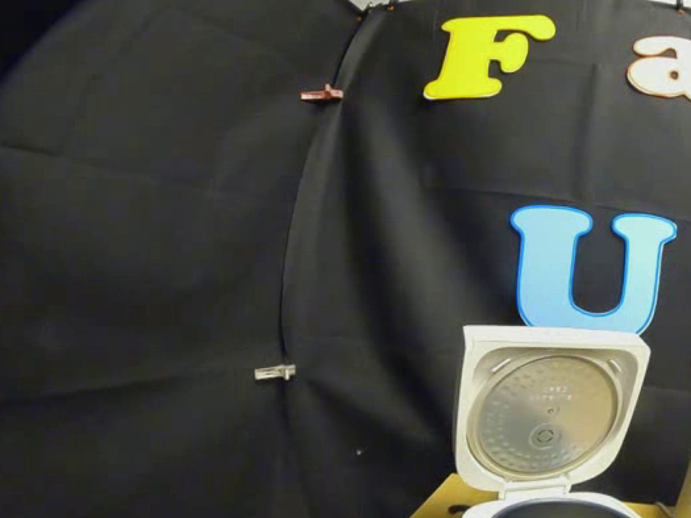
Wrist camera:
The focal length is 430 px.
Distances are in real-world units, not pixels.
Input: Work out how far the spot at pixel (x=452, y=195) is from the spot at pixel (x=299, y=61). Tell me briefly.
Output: That's roughly 58.4 centimeters.
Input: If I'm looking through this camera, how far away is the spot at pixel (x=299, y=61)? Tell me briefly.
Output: It's roughly 98.8 centimeters from the lens.
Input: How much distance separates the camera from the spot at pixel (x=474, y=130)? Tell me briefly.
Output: About 87.5 centimeters from the camera.
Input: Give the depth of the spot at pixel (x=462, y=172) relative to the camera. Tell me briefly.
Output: Somewhere near 87.3 centimeters.
